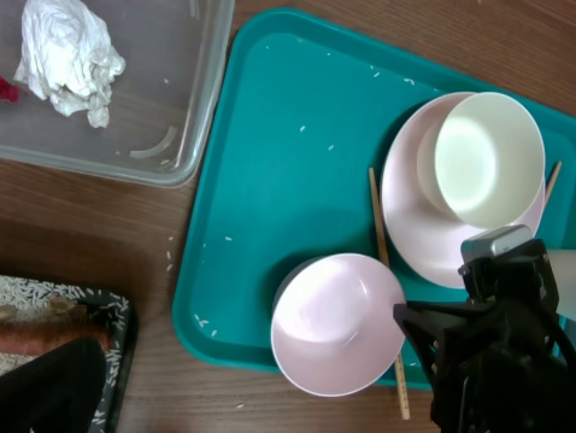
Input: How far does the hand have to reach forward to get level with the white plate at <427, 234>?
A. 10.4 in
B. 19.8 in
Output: A. 10.4 in
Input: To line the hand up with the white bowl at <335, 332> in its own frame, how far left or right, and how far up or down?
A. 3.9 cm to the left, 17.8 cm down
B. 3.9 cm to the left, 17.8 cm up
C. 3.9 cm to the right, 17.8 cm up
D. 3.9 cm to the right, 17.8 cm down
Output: D. 3.9 cm to the right, 17.8 cm down
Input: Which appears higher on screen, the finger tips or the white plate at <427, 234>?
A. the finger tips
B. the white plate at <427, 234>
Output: B. the white plate at <427, 234>
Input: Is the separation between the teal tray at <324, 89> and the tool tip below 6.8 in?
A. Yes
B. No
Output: B. No
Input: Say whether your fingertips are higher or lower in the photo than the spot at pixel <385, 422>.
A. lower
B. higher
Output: B. higher
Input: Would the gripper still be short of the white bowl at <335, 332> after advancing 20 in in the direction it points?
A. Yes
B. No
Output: B. No
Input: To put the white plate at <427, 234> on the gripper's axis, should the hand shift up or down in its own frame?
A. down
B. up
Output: A. down
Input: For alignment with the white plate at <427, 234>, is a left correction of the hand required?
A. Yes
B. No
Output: B. No
